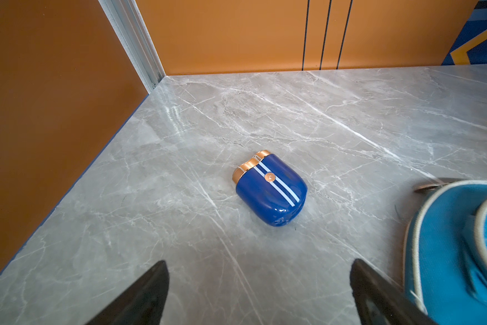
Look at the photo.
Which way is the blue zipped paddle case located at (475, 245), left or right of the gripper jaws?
right
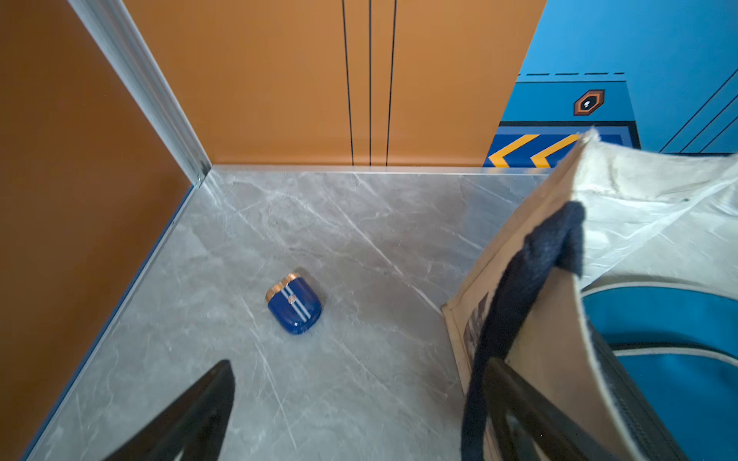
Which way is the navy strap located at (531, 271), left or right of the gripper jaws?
right
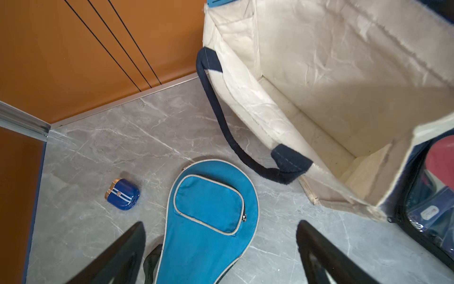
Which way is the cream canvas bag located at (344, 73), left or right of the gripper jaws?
right
